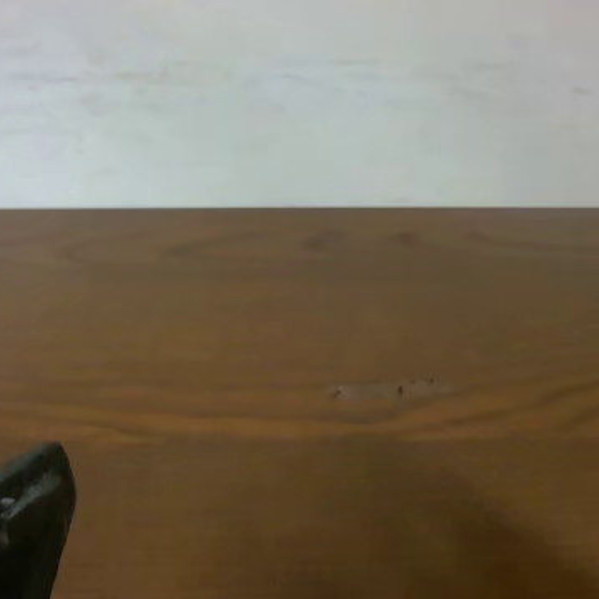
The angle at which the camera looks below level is 33 degrees.
